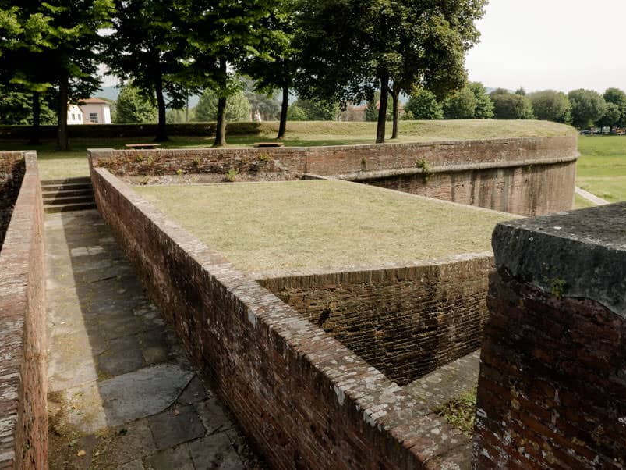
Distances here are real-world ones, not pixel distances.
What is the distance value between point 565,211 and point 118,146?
3046 centimetres

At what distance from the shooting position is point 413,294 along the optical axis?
20.6ft

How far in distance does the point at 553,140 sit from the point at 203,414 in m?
23.3

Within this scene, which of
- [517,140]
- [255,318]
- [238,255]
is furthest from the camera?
[517,140]

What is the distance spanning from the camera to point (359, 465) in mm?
2731

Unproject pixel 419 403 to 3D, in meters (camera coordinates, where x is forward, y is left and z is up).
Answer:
(2.74, -0.61, -0.97)

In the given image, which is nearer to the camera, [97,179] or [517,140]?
[97,179]

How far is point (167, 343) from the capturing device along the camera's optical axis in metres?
6.26

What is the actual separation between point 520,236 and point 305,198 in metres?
10.5

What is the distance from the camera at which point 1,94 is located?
4466 centimetres

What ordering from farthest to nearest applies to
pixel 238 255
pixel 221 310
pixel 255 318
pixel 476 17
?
pixel 476 17 > pixel 238 255 > pixel 221 310 > pixel 255 318

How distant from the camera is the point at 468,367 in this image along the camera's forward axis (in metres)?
6.61

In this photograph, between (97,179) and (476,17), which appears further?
(476,17)

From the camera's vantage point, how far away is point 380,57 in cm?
2516

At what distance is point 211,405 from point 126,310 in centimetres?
298

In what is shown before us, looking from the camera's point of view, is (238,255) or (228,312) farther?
(238,255)

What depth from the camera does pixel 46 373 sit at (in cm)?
540

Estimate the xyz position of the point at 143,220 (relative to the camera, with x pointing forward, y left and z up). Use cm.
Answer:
(753, 264, 22)

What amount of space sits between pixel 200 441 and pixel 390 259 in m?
3.57

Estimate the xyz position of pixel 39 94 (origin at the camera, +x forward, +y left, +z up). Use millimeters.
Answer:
(33267, 18701, 9568)

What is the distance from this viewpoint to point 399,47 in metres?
25.9

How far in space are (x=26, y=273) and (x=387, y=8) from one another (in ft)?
79.7

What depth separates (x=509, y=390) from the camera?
6.52ft
